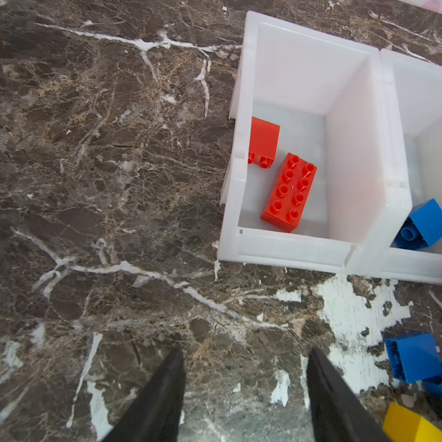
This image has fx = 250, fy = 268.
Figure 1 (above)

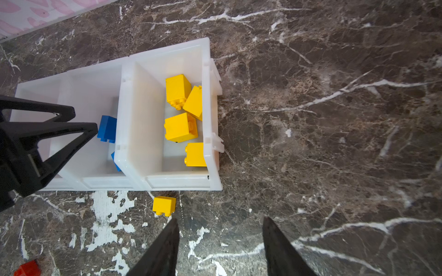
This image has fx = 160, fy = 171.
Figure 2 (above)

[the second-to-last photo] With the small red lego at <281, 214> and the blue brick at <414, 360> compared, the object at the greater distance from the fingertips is the blue brick.
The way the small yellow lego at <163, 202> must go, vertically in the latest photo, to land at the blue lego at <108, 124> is up.
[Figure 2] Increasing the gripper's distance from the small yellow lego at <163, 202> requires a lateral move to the right.
